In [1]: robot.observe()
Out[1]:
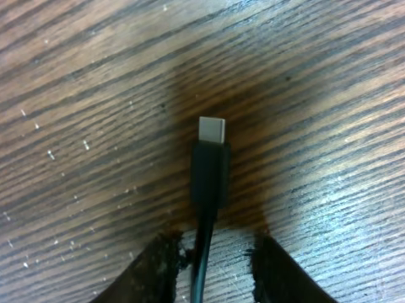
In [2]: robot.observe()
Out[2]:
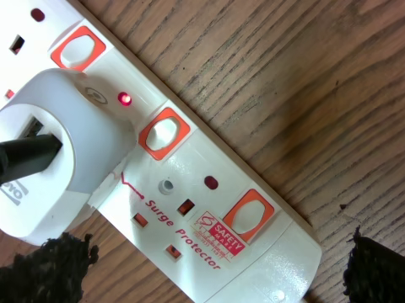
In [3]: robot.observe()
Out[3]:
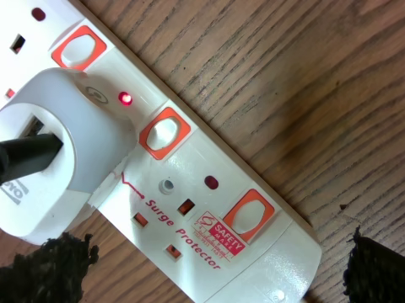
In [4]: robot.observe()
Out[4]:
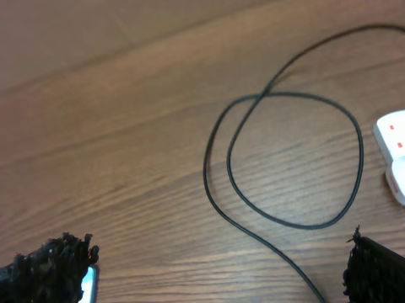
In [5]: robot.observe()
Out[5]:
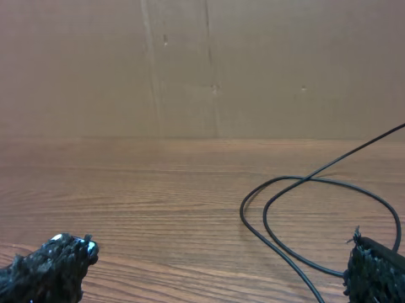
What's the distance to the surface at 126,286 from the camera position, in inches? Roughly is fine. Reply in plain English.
The camera sees the surface at 126,286 at a depth of 12 inches.
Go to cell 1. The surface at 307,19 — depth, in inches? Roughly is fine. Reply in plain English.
The distance from the camera to the surface at 307,19 is 3 inches.
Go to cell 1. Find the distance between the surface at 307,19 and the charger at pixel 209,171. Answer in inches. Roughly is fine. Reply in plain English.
The straight-line distance between the surface at 307,19 and the charger at pixel 209,171 is 2 inches.
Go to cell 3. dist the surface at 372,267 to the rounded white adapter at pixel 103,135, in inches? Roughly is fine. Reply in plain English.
The Euclidean distance from the surface at 372,267 to the rounded white adapter at pixel 103,135 measures 4 inches.
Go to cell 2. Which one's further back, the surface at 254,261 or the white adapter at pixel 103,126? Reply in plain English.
For the surface at 254,261 versus the white adapter at pixel 103,126, the deeper object is the surface at 254,261.
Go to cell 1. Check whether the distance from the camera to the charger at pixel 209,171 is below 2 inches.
No
